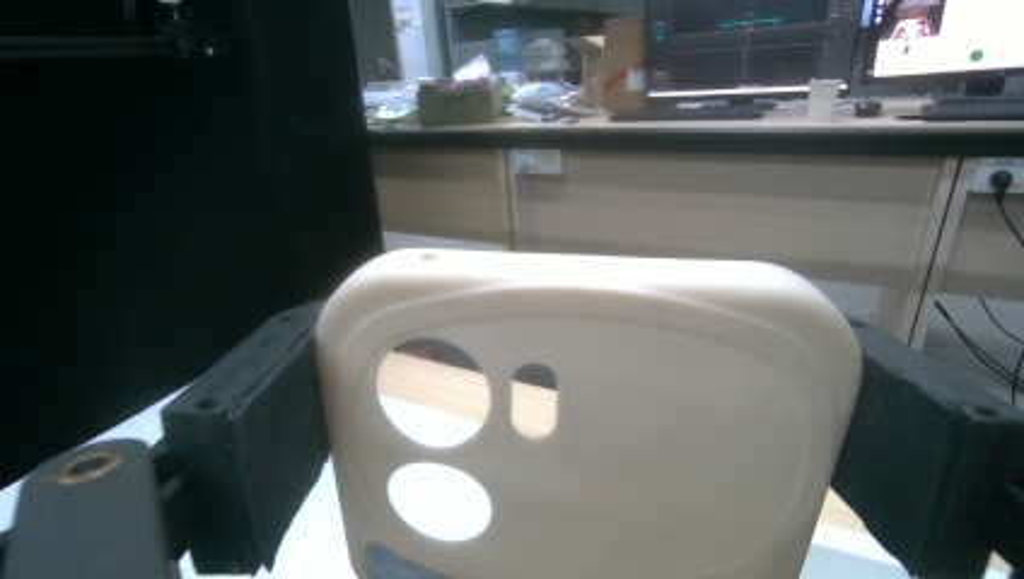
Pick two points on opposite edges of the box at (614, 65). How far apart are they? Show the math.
Actual size ≈ 20.5 cm
Edges: (583, 65), (643, 65)
Size in pixels = 643 - 583 = 60 px
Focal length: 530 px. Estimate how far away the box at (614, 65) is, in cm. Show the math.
Depth = focal length · actual size / size in pixels = 530 · 20.5 / 60 = 181.1 cm
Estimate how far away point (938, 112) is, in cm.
128.9
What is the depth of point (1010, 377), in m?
1.478
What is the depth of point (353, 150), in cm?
139.4
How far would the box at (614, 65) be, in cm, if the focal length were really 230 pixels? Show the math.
Depth = focal length · actual size / size in pixels = 230 · 20.5 / 60 = 78.6 cm
